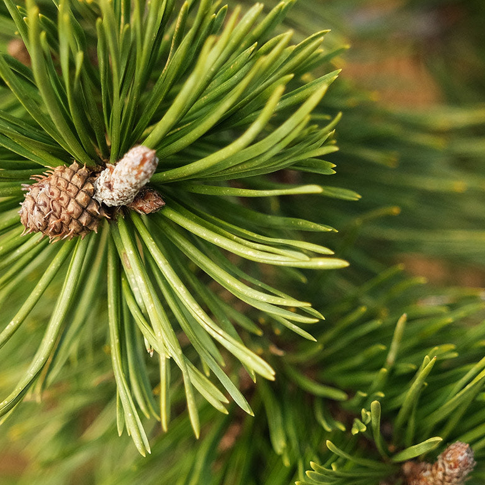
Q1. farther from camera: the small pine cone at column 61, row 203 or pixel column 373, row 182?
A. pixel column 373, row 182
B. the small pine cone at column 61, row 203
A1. A. pixel column 373, row 182

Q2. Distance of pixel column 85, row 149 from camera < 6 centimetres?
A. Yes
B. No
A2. B. No

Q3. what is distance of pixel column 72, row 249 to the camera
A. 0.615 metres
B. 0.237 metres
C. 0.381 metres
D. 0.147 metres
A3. D. 0.147 metres

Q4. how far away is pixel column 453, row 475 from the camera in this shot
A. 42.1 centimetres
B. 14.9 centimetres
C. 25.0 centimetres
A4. B. 14.9 centimetres

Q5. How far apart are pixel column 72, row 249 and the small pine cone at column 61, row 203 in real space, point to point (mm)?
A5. 10 millimetres

